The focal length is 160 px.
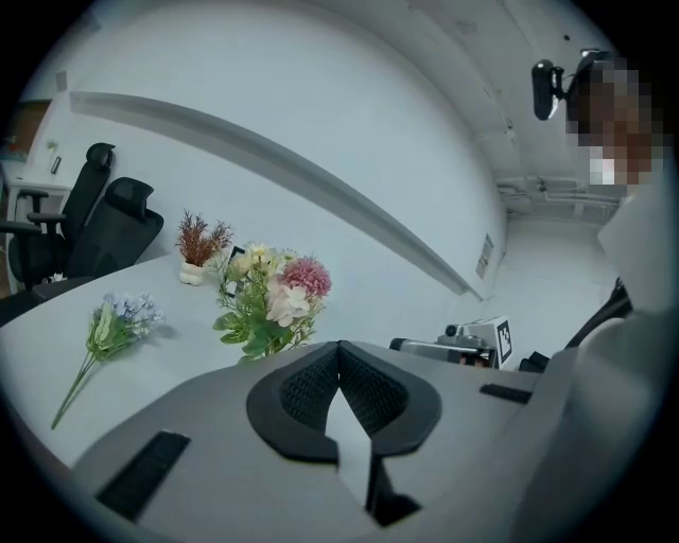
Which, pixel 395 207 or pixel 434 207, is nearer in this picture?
pixel 395 207

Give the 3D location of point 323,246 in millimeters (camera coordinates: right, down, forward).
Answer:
(-91, -141, 1014)

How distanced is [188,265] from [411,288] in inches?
61.25

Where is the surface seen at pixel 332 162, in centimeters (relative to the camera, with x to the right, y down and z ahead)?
(-2.5, -57.6, 77.7)

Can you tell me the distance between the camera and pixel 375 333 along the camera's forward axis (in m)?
1.348

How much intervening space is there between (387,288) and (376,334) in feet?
1.438

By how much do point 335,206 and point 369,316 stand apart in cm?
89.8

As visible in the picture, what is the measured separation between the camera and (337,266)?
3.552 feet

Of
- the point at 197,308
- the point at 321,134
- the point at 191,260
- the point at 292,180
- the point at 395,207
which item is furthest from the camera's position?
the point at 395,207

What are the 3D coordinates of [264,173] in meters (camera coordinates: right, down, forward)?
(-0.417, -0.549, 0.795)

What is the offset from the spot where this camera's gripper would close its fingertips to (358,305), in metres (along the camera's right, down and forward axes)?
(0.154, 0.238, 1.103)

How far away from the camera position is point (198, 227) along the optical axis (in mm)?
450

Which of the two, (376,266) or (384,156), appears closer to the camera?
(384,156)

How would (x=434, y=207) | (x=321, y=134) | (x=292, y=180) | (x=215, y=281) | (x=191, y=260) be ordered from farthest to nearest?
(x=434, y=207), (x=292, y=180), (x=321, y=134), (x=215, y=281), (x=191, y=260)

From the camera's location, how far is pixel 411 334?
5.118 ft

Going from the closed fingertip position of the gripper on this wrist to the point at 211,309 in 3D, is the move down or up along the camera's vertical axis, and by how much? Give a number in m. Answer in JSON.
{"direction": "down", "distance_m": 0.080}

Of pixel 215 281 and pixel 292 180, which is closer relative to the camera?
pixel 215 281

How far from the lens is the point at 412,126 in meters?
0.900

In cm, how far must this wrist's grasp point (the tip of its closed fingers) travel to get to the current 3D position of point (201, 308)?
53.8

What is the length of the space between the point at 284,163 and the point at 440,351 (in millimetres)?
1062

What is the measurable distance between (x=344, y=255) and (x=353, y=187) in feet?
1.447

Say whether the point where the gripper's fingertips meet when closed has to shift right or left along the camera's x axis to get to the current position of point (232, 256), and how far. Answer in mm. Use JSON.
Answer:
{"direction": "left", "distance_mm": 409}

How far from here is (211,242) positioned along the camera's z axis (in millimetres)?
515

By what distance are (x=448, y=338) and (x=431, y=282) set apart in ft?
4.962

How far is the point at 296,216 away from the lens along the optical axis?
91.7cm

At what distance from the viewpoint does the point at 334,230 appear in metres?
1.022

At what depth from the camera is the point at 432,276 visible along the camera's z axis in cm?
147.4
